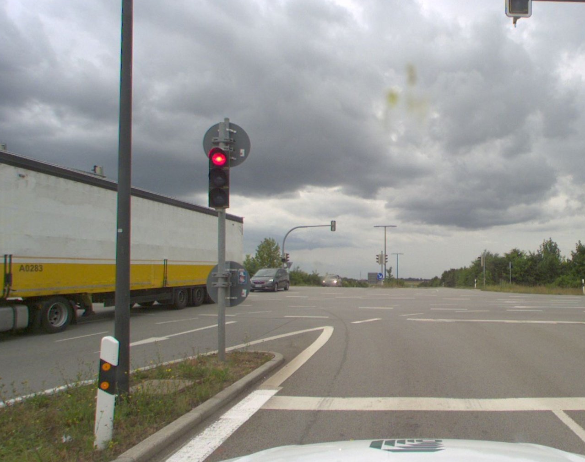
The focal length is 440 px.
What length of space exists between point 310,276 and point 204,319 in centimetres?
4734

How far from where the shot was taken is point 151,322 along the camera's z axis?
14323 mm

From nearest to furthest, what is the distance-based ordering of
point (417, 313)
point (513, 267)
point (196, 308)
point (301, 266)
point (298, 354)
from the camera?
point (298, 354) → point (417, 313) → point (196, 308) → point (513, 267) → point (301, 266)

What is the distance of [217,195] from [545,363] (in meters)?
5.89

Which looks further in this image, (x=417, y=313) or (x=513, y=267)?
(x=513, y=267)

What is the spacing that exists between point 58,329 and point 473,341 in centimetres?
1046

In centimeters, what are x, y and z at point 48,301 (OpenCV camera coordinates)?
(-576, 178, 1268)

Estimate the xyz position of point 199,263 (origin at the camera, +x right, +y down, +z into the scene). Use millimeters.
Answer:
(-3465, 1341, 19359)

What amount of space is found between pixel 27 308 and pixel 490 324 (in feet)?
37.5

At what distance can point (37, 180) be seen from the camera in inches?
479

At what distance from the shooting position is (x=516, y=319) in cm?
1247

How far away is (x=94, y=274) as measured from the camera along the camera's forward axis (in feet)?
45.0

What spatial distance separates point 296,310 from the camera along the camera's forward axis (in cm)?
1684

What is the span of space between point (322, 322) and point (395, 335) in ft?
10.7

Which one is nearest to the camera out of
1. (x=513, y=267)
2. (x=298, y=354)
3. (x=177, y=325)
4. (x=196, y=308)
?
(x=298, y=354)

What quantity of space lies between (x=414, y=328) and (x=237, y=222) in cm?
1319

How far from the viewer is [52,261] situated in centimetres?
1240

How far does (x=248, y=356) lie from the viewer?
7762 mm

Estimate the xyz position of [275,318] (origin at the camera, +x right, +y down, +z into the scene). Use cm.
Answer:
(-41, 270, 1420)

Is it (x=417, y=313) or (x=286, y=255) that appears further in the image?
(x=286, y=255)

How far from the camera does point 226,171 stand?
741 cm

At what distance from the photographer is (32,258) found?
38.9ft

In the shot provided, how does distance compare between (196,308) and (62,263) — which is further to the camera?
(196,308)
